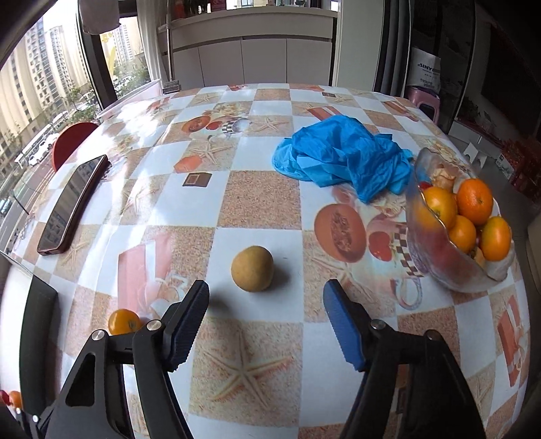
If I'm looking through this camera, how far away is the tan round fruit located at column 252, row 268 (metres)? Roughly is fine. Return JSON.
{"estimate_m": 0.11}
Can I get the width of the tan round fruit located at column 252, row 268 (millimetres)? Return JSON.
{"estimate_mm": 25}
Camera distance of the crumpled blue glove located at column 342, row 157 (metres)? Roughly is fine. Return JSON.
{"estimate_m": 0.15}
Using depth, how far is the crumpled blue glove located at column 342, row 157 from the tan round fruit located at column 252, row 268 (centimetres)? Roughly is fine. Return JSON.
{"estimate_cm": 11}
